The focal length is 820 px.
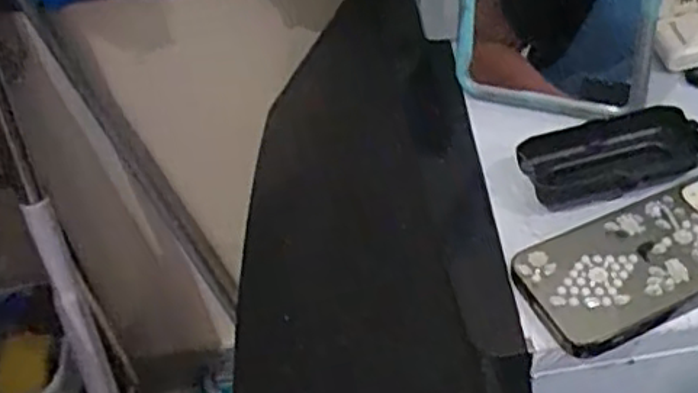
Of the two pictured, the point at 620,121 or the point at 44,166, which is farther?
the point at 44,166

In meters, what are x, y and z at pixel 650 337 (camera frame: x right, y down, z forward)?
(0.155, 0.073, 0.412)

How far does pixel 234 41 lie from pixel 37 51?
0.247 m

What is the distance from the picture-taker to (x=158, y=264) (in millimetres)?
1365

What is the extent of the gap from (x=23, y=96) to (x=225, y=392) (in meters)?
0.641

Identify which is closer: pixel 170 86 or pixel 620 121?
pixel 620 121

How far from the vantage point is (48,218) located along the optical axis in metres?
1.048

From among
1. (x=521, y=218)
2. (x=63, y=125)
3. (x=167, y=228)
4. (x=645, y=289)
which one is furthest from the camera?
(x=167, y=228)

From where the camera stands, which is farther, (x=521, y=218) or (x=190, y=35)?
(x=190, y=35)

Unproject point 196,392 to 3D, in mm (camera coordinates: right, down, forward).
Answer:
(-265, 344, 1517)

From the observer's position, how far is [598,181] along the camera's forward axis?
48.7 cm

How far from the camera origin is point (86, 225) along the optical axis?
52.21 inches

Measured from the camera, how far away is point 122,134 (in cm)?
115.9

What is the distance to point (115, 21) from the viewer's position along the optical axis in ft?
3.646

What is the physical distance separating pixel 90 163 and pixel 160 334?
1.260 ft

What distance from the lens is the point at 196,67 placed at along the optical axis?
1.217 meters

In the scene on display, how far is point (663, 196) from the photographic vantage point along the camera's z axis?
18.28 inches

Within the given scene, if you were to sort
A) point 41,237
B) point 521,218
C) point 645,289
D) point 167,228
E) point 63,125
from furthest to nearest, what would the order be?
point 167,228
point 63,125
point 41,237
point 521,218
point 645,289

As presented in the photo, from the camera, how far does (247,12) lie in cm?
108.3

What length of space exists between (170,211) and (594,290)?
0.933 m

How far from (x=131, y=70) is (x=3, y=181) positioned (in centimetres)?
22.8

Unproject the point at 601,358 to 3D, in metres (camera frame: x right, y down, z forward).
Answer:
(0.133, 0.086, 0.424)

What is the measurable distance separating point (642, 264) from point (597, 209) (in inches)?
2.26
